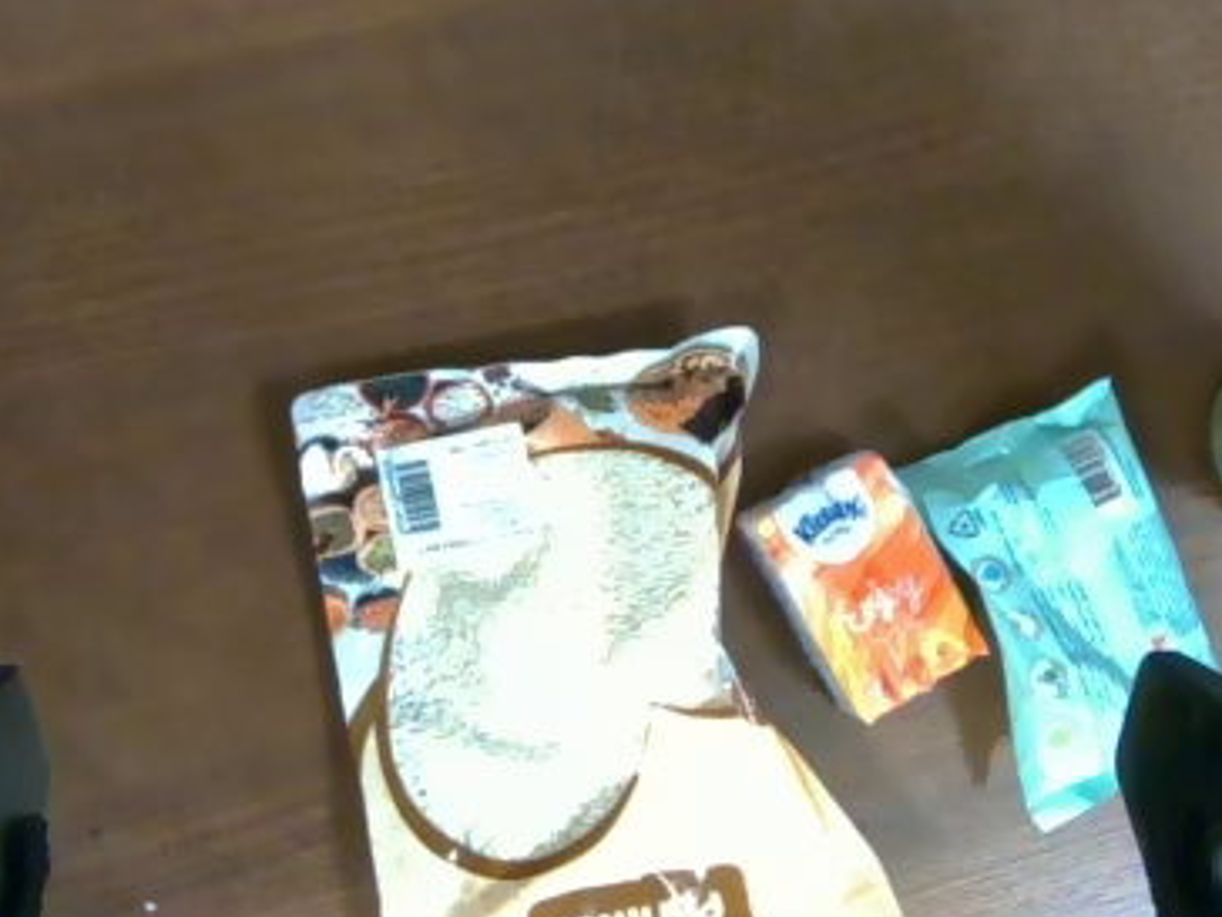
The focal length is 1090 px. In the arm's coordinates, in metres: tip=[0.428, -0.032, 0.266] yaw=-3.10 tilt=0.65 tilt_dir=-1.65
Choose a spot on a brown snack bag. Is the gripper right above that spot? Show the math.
Brown snack bag: pixel (535, 636)
Spot straight below the gripper: (509, 594)
Gap right in the image ≈ 0.008 m
Gap up in the image ≈ -0.012 m
Image right, in the arm's axes = (cos(yaw), sin(yaw)) = (cos(-3.10), sin(-3.10)) = (-0.999, -0.042)
Image up, in the arm's axes = (-sin(yaw), cos(yaw)) = (0.042, -0.999)
Move = gap right × image right + gap up × image up = 0.008 × (-0.999, -0.042) + (-0.012) × (0.042, -0.999) = (-0.008, 0.012) m
Target = tip + move = (0.428, -0.032) + (-0.008, 0.012) = (0.420, -0.020) m
Length of the move = √((-0.008)² + 0.012²) = 0.014 m
Lined up (within 0.02 m)? 0.014 < 0.02, so yes
